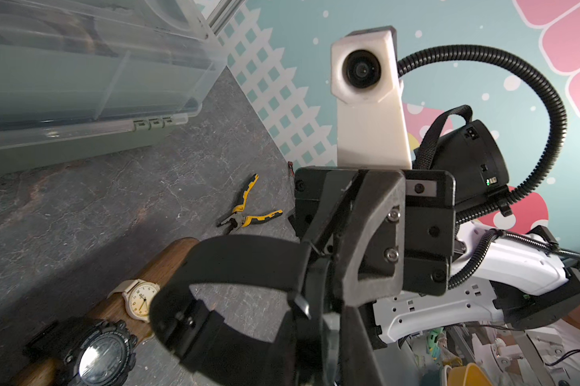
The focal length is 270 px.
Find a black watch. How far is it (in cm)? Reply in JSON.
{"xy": [91, 345], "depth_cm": 21.5}
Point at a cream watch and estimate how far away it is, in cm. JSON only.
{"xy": [136, 289], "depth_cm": 26.3}
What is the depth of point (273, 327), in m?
0.48
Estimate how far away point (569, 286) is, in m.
0.33
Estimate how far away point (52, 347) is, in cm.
20.6
